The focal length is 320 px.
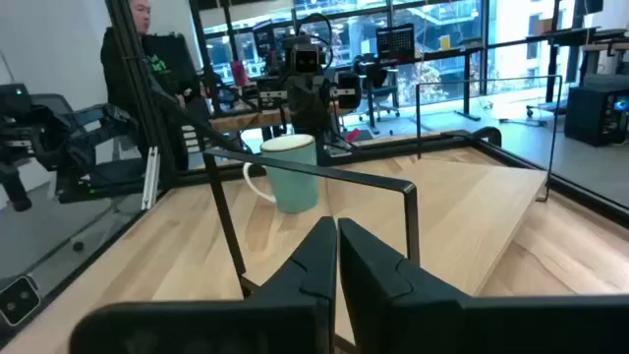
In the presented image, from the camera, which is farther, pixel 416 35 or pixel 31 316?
pixel 416 35

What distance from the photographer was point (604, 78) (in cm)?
320.8

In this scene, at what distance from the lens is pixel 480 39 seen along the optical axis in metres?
4.15

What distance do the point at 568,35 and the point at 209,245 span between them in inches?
180.88

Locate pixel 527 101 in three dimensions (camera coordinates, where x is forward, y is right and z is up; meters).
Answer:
(4.250, 2.873, 1.004)

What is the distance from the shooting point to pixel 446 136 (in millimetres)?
800

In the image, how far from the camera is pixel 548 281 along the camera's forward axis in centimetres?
32.1

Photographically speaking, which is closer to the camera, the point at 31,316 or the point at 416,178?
the point at 31,316

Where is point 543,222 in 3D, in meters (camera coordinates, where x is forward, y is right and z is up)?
(0.419, 0.304, -0.061)

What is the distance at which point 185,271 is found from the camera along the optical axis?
17.20 inches

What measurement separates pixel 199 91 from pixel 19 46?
128.21 inches

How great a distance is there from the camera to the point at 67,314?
387mm

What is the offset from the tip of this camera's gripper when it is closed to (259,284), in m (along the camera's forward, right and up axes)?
(0.215, -0.065, -0.091)

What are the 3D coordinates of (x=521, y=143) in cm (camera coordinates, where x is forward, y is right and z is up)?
(337.8, 221.8, 35.7)

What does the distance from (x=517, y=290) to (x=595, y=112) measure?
12.197ft

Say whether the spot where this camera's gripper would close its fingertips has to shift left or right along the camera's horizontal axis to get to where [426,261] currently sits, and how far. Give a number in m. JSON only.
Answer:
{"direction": "right", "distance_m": 0.100}

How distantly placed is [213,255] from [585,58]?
457.9 centimetres

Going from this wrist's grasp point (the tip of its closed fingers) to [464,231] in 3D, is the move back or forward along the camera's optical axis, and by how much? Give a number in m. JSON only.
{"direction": "forward", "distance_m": 0.243}

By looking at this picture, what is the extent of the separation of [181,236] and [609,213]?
0.62 metres

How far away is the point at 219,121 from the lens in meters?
1.77

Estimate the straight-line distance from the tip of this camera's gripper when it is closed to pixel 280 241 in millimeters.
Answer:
379

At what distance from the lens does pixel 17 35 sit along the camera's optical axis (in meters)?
3.65

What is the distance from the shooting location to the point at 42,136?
73.1 centimetres

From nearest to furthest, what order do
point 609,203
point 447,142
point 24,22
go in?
point 609,203 → point 447,142 → point 24,22

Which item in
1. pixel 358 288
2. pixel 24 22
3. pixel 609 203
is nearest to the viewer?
pixel 358 288

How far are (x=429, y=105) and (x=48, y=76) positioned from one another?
4.97 meters

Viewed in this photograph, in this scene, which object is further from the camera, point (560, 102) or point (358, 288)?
point (560, 102)
